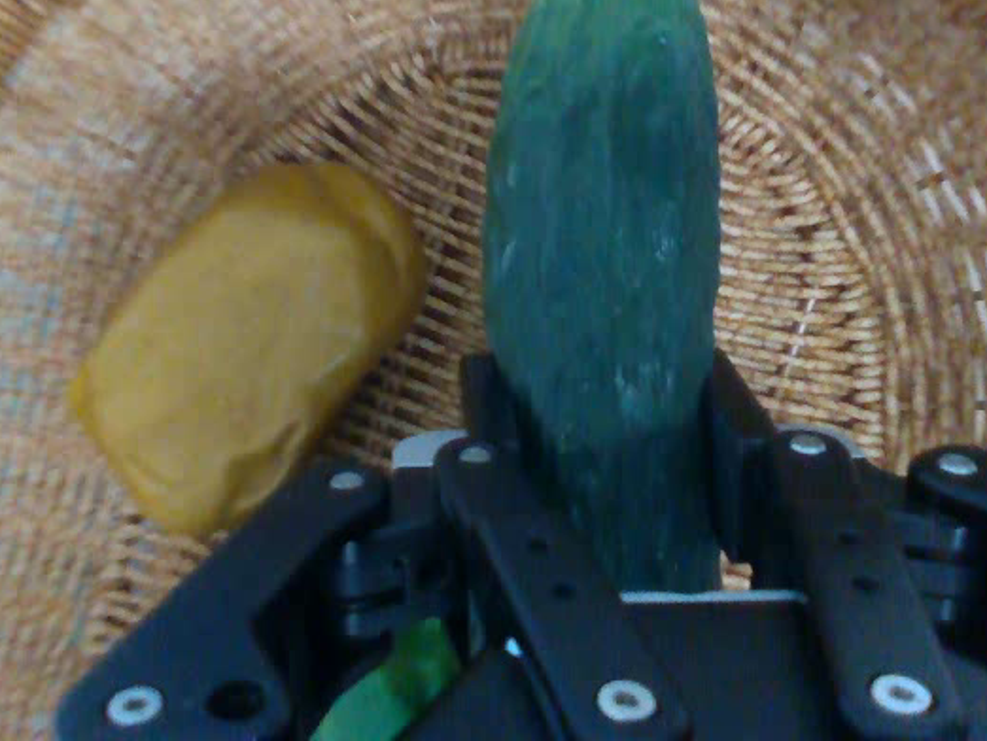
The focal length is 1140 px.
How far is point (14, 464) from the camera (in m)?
0.294
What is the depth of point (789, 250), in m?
0.256
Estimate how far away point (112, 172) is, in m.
0.284
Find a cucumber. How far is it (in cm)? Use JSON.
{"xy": [609, 155], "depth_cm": 16.4}
